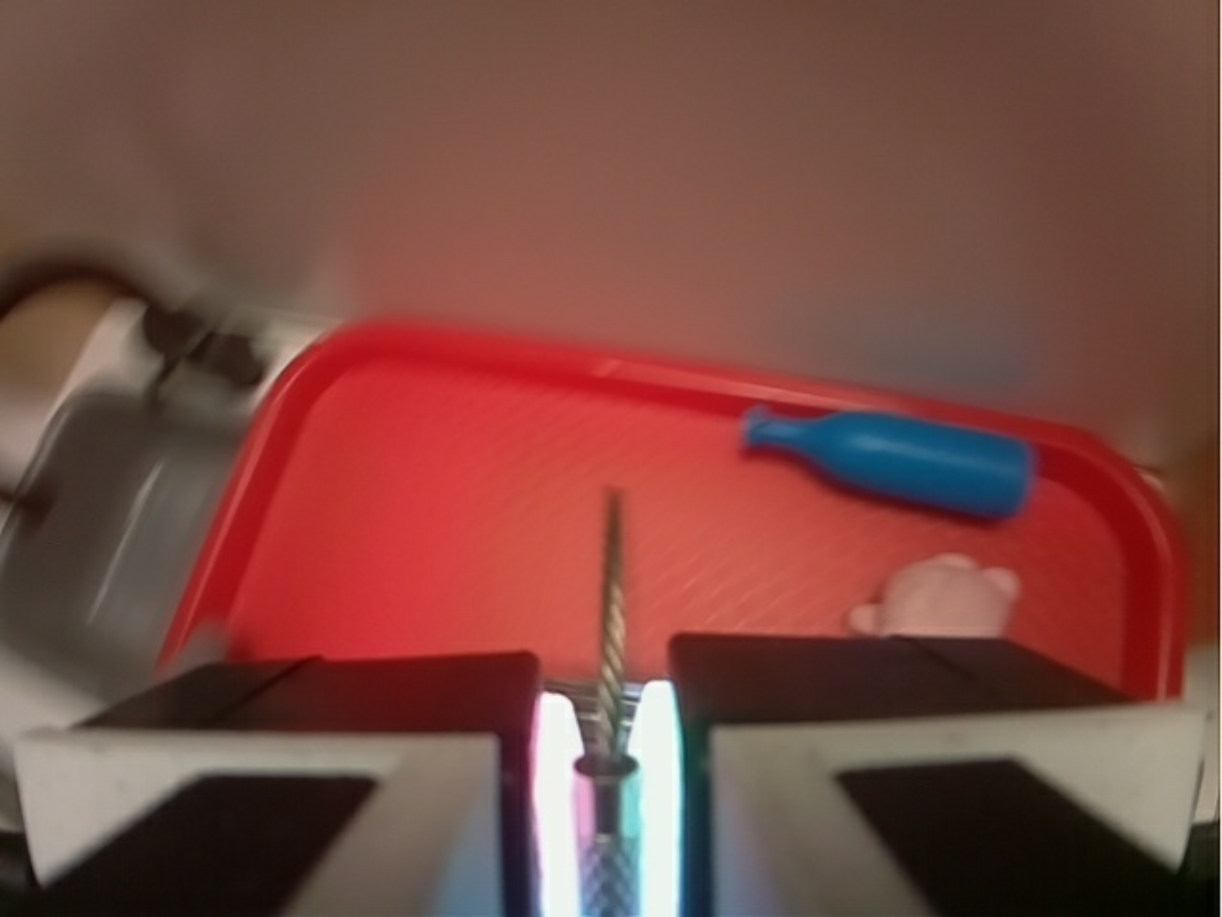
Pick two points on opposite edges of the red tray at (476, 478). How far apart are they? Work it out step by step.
True size ≈ 41.9 cm
Edges: (229, 490), (1175, 531)
Apparent size = √((1175 - 229)² + (531 - 490)²) = 947 px
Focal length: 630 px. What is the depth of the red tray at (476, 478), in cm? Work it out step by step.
Distance = focal length · true size / apparent size = 630 · 41.9 / 947 = 27.9 cm
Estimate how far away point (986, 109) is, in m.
0.171
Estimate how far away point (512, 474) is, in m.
0.293
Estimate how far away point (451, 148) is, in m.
0.233
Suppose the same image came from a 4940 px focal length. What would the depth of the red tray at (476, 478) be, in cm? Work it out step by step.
Distance = focal length · true size / apparent size = 4940 · 41.9 / 947 = 218.6 cm
